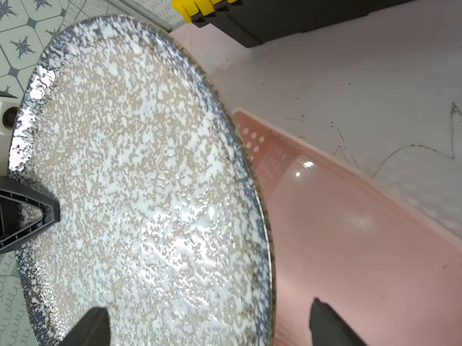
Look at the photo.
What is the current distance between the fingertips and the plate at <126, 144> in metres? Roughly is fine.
approx 0.12 m
